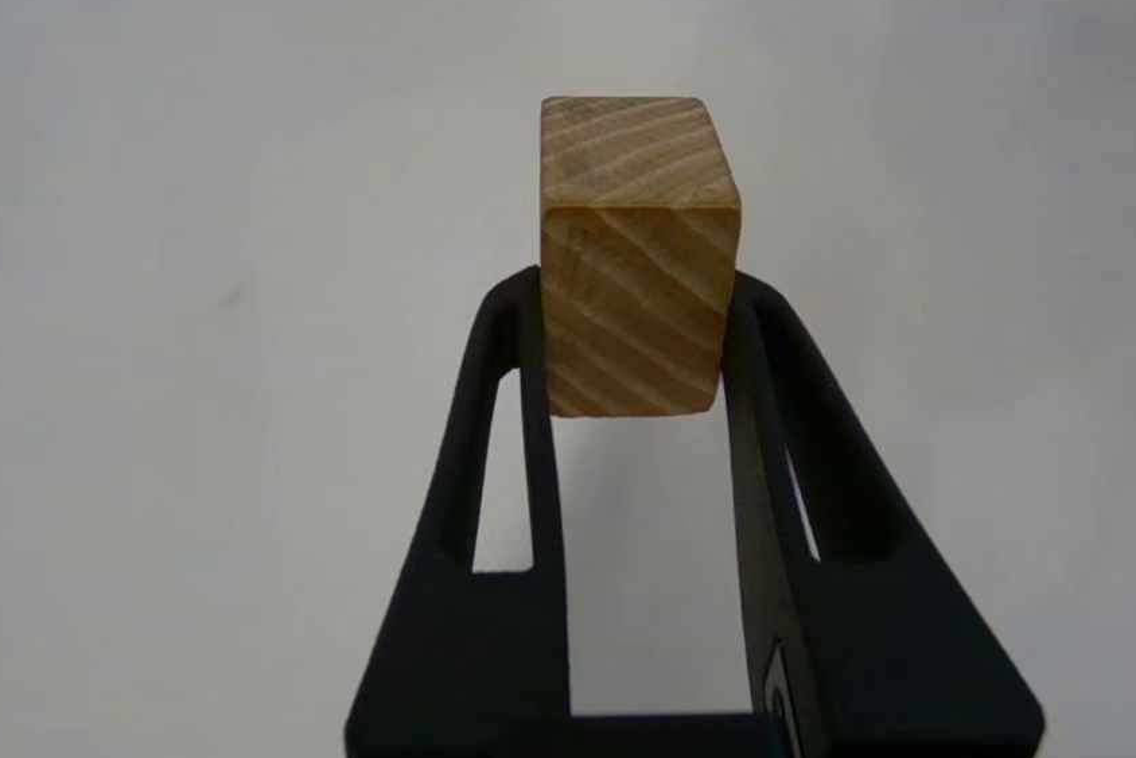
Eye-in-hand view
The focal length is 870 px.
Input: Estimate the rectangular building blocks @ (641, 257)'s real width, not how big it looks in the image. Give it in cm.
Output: 2.6 cm
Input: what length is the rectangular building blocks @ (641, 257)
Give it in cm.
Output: 4.7 cm
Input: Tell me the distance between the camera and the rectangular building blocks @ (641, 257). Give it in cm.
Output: 11.4 cm
